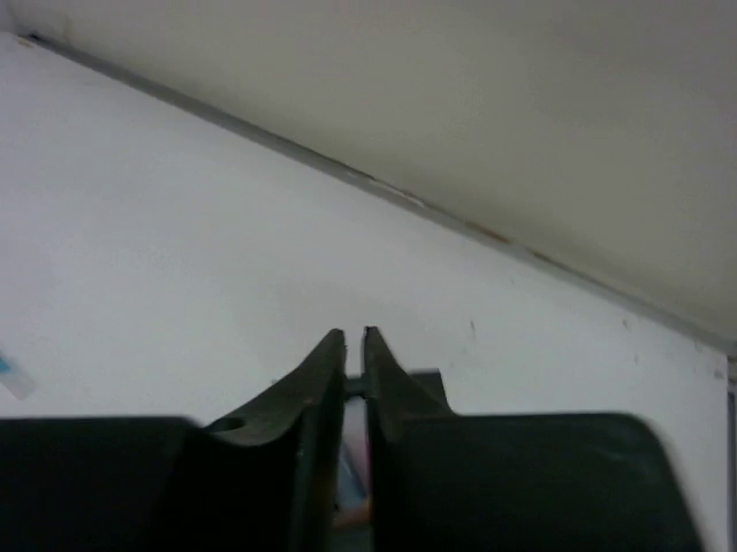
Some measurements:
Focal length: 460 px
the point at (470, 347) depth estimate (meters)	0.452
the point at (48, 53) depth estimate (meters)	0.679
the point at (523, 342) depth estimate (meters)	0.463
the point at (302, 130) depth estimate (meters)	0.604
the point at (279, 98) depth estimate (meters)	0.585
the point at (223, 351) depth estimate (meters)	0.421
